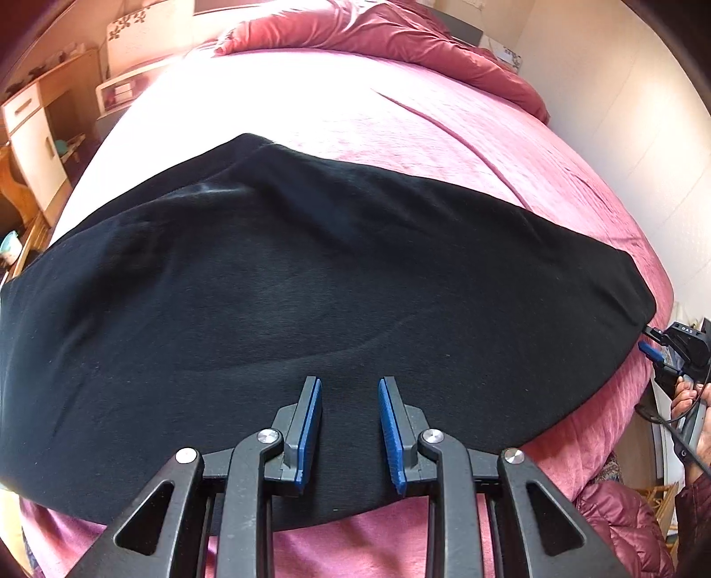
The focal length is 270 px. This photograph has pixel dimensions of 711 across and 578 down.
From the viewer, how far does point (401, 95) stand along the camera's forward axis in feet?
1.325

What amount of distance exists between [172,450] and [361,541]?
0.106 meters

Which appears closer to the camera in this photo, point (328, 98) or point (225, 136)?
point (225, 136)

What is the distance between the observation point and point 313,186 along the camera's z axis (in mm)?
183

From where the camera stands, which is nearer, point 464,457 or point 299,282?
point 464,457

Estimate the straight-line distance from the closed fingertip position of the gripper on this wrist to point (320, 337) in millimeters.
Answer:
28

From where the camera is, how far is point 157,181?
0.172 metres

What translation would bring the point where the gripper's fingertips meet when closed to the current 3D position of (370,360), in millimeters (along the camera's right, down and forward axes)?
(11, -9, 9)

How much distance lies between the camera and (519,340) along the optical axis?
0.533 feet

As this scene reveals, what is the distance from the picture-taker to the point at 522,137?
1.578 ft

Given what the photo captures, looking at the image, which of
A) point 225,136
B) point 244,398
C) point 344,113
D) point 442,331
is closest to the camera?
point 244,398

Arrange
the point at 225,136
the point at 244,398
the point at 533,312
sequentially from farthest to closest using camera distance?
the point at 225,136, the point at 533,312, the point at 244,398

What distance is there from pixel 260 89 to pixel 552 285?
500 mm

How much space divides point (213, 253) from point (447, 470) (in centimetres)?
16.6

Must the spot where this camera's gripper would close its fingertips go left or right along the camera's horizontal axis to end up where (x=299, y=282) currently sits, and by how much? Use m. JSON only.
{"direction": "left", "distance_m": 0.029}

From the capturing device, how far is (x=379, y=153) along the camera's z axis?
26.4 cm

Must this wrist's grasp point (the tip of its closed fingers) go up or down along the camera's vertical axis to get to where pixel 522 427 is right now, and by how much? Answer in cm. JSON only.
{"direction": "down", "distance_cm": 3.8}

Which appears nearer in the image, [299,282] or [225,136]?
[299,282]

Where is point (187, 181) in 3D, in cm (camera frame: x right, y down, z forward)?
(-13.3, -10.6, 17.8)

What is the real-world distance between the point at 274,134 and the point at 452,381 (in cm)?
29.2

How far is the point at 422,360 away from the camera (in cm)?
14.4

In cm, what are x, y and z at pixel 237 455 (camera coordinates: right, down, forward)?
(-3.2, 4.2, 6.6)

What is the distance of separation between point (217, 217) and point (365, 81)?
50.3 cm

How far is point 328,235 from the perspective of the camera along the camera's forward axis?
0.567ft

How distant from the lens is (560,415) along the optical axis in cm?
14.0

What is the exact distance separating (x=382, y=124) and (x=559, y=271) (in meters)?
0.284

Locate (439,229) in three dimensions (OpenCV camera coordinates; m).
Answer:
(0.068, -0.061, 0.193)
